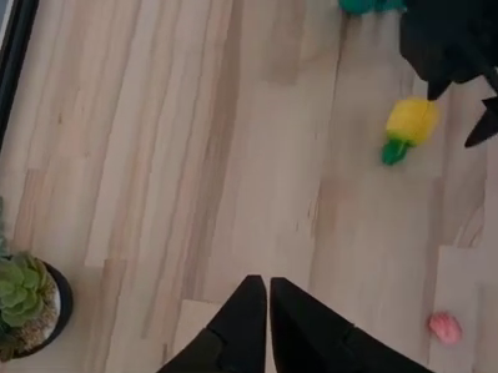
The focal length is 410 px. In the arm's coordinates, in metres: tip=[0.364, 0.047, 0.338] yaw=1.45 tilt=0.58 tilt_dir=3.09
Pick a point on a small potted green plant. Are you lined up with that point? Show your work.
Small potted green plant: pixel (16, 300)
Spot straight below the gripper: (255, 318)
Gap right in the image ≈ -0.227 m
Gap up in the image ≈ 0.016 m
Image right, in the arm's axes = (cos(yaw), sin(yaw)) = (cos(1.45), sin(1.45)) = (0.121, 0.993)
Image up, in the arm's axes = (-sin(yaw), cos(yaw)) = (-0.993, 0.121)
Move = gap right × image right + gap up × image up = -0.227 × (0.121, 0.993) + 0.016 × (-0.993, 0.121) = (-0.043, -0.223) m
New position = tip + move = (0.364, 0.047) + (-0.043, -0.223) = (0.321, -0.176) m
Length of the move = √((-0.043)² + (-0.223)²) = 0.227 m
Lined up (within 0.02 m)? 0.227 ≥ 0.02, so no
